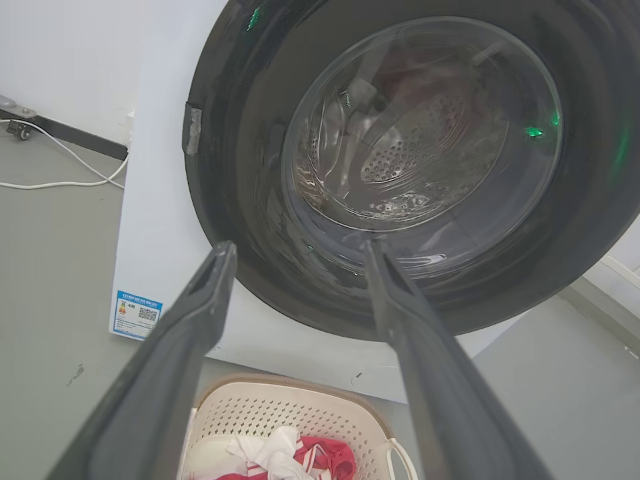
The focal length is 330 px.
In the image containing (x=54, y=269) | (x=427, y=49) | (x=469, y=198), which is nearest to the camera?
(x=427, y=49)

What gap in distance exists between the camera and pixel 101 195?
851mm

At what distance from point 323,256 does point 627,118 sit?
345 millimetres

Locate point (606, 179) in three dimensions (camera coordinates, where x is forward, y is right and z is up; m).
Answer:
(0.343, 0.302, 0.064)

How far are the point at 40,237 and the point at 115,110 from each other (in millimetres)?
440

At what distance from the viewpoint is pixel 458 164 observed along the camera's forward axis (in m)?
0.421

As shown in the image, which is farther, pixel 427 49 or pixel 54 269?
pixel 54 269

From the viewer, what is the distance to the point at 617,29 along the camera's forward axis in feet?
0.857

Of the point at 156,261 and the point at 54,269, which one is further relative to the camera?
the point at 54,269

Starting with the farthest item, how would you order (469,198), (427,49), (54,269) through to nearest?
(54,269)
(469,198)
(427,49)

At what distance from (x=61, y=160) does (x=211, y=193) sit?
33.22 inches

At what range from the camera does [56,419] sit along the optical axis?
45.7 cm

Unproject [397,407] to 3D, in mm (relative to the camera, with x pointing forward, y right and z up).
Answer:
(715, 166, -361)

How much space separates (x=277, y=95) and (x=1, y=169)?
90.2cm

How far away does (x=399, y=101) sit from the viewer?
1.200 feet

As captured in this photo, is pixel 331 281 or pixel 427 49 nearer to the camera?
pixel 427 49

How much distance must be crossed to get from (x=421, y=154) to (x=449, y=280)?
17.3cm

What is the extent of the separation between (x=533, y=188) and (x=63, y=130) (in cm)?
120.1

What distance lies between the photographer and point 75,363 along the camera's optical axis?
1.719ft

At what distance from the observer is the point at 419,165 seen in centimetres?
42.6

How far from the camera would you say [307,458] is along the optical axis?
51.9 cm

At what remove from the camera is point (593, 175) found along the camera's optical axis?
34.5cm
